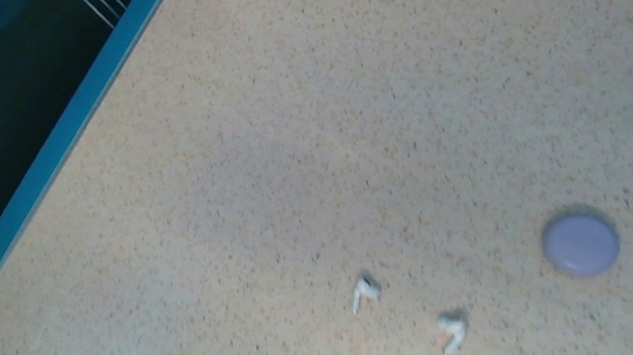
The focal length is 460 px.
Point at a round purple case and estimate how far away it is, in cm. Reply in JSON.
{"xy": [581, 243], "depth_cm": 34.6}
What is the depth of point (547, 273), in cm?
36.5
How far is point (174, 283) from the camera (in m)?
0.502
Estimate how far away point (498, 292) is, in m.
0.375
